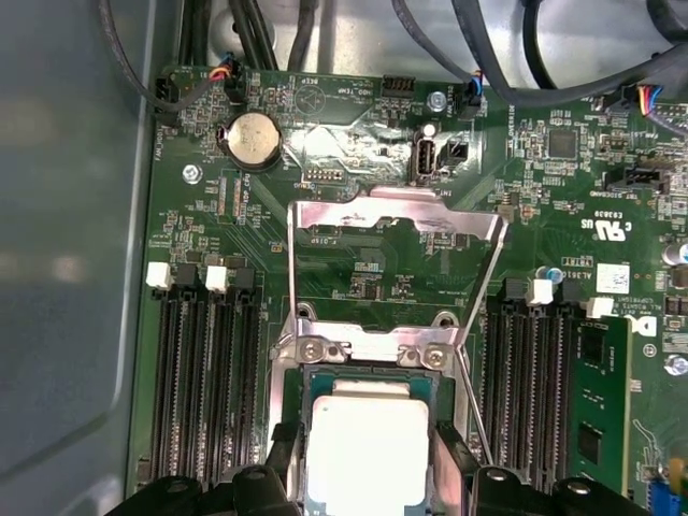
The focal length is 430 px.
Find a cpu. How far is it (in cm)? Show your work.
Position in the image: (366, 443)
Edges: (306, 455), (428, 455)
Size in the image = 428 − 306 = 122 px
Real size ≈ 4.3 cm
Distance = focal length × real size / size in the image = 430 × 4.3 / 122 = 15.2 cm
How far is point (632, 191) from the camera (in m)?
0.17
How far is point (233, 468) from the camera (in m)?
0.16
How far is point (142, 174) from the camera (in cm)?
16.2
